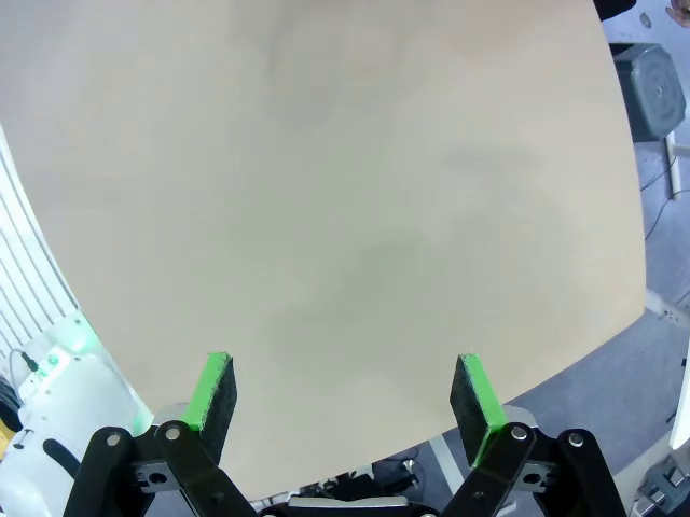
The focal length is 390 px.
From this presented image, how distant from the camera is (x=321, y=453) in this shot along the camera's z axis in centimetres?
40.0

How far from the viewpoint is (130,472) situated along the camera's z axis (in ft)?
0.261

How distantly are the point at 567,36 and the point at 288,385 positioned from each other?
447 millimetres

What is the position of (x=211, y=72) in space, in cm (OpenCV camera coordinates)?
(-10.6, -15.3, 26.7)

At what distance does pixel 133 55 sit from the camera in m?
0.250

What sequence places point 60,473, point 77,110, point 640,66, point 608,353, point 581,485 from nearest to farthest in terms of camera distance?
point 581,485
point 77,110
point 60,473
point 640,66
point 608,353

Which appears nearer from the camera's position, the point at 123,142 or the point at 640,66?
the point at 123,142

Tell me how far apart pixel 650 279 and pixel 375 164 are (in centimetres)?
188.0

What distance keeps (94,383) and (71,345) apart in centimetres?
7.7

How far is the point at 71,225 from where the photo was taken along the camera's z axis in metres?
0.284

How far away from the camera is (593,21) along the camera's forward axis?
28.8 centimetres

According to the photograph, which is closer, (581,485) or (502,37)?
(581,485)

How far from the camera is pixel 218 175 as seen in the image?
0.294 meters

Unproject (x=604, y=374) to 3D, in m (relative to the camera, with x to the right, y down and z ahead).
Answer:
(1.307, 0.547, 1.622)

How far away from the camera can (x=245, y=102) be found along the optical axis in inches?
11.00

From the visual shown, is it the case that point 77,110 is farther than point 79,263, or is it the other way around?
point 79,263

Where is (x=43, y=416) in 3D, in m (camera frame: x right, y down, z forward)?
(-0.359, 0.177, 0.334)

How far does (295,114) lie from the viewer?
0.947ft

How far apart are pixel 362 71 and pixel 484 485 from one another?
295 mm

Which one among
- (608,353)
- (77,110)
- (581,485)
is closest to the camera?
(581,485)

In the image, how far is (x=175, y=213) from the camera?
298mm

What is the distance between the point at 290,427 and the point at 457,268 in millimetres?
234

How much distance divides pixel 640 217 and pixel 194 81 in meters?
0.490
